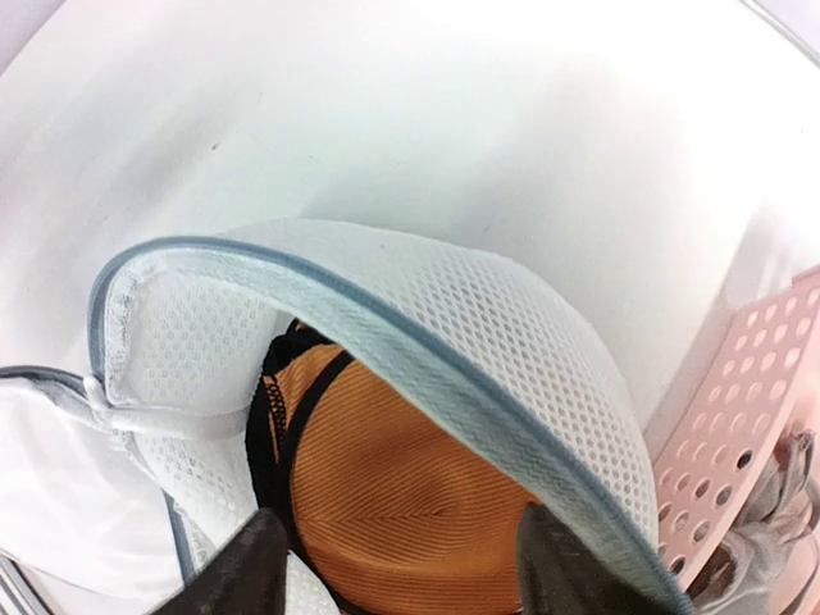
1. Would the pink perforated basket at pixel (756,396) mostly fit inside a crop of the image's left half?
no
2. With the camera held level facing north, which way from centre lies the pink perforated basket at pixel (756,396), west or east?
east
